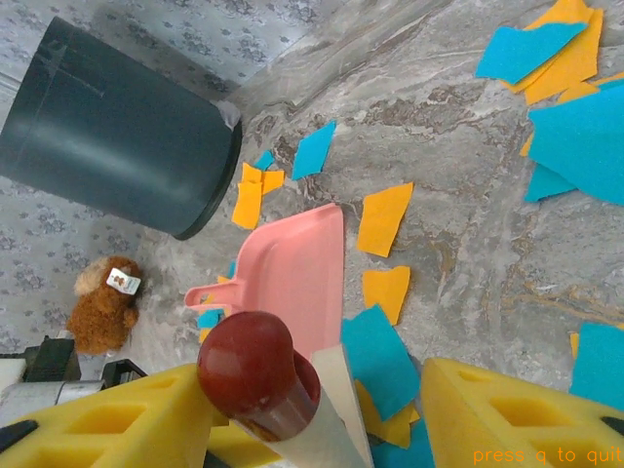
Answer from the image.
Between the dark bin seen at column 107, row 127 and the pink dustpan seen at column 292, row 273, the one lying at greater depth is the dark bin.
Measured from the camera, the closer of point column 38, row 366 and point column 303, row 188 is point column 38, row 366.
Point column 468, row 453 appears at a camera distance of 3 inches.
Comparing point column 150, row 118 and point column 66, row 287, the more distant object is point column 66, row 287.
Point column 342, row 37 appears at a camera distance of 18 inches.
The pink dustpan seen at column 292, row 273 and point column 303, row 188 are 4 inches apart.
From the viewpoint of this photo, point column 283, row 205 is 17 inches away.
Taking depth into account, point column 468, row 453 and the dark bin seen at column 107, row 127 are 20 inches apart.
